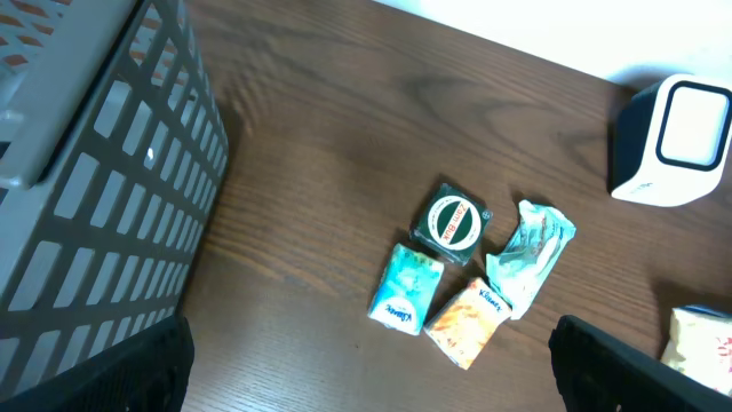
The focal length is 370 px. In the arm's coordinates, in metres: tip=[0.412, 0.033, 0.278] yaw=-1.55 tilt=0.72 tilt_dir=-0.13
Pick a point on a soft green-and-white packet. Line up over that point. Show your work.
Soft green-and-white packet: pixel (517, 269)
Spot straight below the gripper: (331, 313)
Error right in the picture ≈ 0.179 m
Error up in the picture ≈ 0.042 m
Picture right, in the arm's axes = (cos(yaw), sin(yaw)) = (cos(-1.55), sin(-1.55)) = (0.021, -1.000)
Picture up, in the arm's axes = (-sin(yaw), cos(yaw)) = (1.000, 0.021)
Move = error right × picture right + error up × picture up = 0.179 × (0.021, -1.000) + 0.042 × (1.000, 0.021) = (0.046, -0.178) m
Target = tip + move = (0.412, 0.033) + (0.046, -0.178) = (0.458, -0.145) m
Distance to move = √(0.046² + (-0.178)²) = 0.184 m
Lined up to begin with (within 0.02 m)? 0.184 ≥ 0.02, so no
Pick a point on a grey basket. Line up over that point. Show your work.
Grey basket: pixel (116, 142)
Spot straight below the gripper: (331, 313)
Error right in the picture ≈ -0.104 m
Error up in the picture ≈ 0.076 m
Picture right, in the arm's axes = (cos(yaw), sin(yaw)) = (cos(-1.55), sin(-1.55)) = (0.021, -1.000)
Picture up, in the arm's axes = (-sin(yaw), cos(yaw)) = (1.000, 0.021)
Move = error right × picture right + error up × picture up = -0.104 × (0.021, -1.000) + 0.076 × (1.000, 0.021) = (0.074, 0.106) m
Target = tip + move = (0.412, 0.033) + (0.074, 0.106) = (0.486, 0.139) m
Distance to move = √(0.074² + 0.106²) = 0.129 m
Lined up to begin with (within 0.02 m)? 0.129 ≥ 0.02, so no
